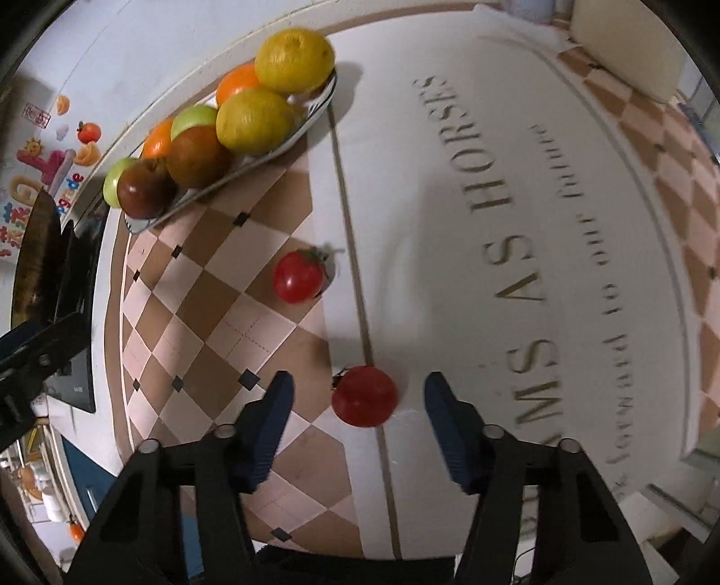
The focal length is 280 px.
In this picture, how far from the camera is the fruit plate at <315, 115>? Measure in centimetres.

Maybe 16.2 cm.

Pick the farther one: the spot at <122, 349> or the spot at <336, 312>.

The spot at <122, 349> sits farther back.

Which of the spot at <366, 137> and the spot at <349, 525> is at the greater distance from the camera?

The spot at <366, 137> sits farther back.

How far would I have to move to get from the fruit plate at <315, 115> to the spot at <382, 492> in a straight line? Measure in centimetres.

I get 24.8 cm.

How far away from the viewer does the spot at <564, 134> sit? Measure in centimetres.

Maybe 13.1 cm.

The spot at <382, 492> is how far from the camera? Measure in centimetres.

I'd say 13.4 cm.

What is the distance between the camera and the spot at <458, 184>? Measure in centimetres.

15.0 cm from the camera.

